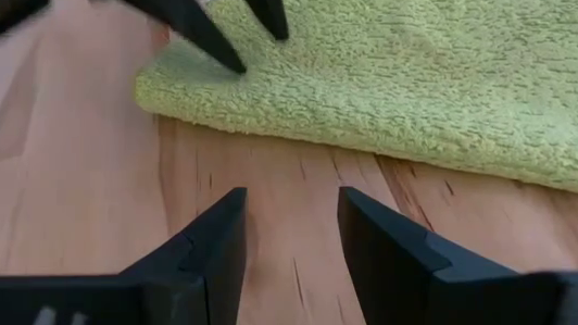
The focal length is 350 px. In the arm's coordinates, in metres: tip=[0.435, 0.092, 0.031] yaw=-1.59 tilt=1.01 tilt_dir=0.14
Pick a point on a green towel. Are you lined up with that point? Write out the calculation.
Green towel: at (437, 67)
Spot straight below the gripper: (308, 245)
Offset right in the picture ≈ 0.064 m
Offset up in the picture ≈ 0.065 m
Picture right, in the arm's axes = (cos(yaw), sin(yaw)) = (cos(-1.59), sin(-1.59)) = (-0.019, -1.000)
Picture up, in the arm's axes = (-sin(yaw), cos(yaw)) = (1.000, -0.019)
Move = offset right * picture right + offset up * picture up = 0.064 * (-0.019, -1.000) + 0.065 * (1.000, -0.019) = (0.064, -0.065) m
Goal = tip + move = (0.435, 0.092) + (0.064, -0.065) = (0.499, 0.027) m
Length of the move = sqrt(0.064^2 + (-0.065)^2) = 0.091 m
Lined up (within 0.02 m)? 0.091 >= 0.02, so no
